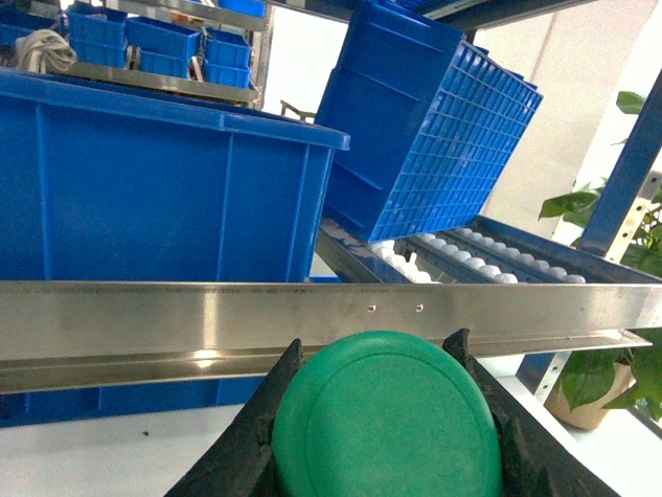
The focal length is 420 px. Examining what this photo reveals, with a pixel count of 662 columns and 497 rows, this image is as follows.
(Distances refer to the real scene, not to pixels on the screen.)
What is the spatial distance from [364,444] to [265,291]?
318 millimetres

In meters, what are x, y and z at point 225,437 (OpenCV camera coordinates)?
(-0.017, 0.031, 0.068)

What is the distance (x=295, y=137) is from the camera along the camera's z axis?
36.4 centimetres

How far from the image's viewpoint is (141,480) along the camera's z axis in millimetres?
377

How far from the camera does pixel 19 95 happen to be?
0.281 m

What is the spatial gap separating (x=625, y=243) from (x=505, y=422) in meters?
0.902

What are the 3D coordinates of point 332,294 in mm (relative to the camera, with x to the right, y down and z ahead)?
(1, 45, 404)

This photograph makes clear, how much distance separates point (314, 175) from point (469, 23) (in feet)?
2.591

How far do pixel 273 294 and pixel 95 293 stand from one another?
0.467ft

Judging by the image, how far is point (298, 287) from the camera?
0.387 metres

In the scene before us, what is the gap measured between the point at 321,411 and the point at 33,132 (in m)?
0.332

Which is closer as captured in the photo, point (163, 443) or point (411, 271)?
point (163, 443)

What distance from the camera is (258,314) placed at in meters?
0.382

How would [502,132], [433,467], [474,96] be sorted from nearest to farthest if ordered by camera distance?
[433,467]
[474,96]
[502,132]

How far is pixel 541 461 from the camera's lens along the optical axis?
0.197ft

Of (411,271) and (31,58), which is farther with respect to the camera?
(31,58)

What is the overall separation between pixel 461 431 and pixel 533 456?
0.036ft

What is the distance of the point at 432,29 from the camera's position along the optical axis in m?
0.591

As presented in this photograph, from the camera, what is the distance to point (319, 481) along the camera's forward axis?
0.062m

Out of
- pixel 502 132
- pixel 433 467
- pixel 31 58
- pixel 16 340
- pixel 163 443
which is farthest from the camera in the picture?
pixel 31 58

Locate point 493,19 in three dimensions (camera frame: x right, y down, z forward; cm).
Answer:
(34.7, -49.2, 89.1)

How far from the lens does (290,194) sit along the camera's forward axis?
1.272 ft

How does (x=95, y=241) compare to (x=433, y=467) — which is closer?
(x=433, y=467)
